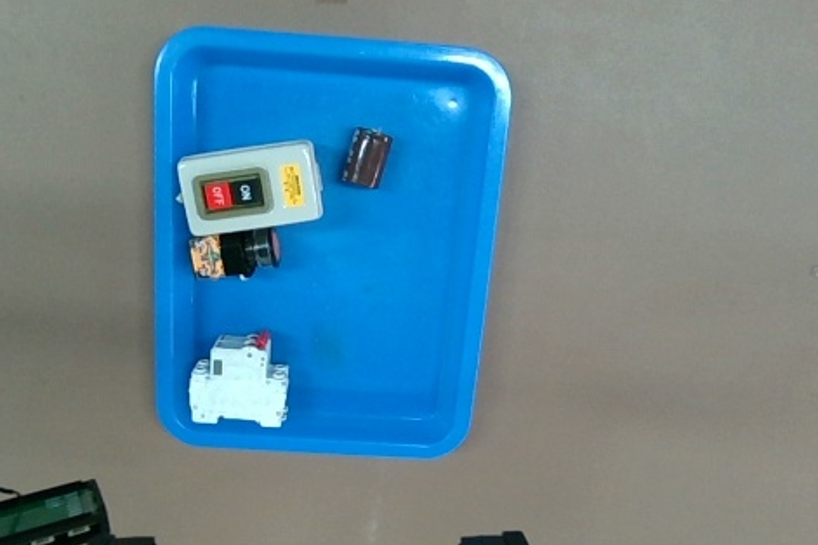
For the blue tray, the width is 265 mm.
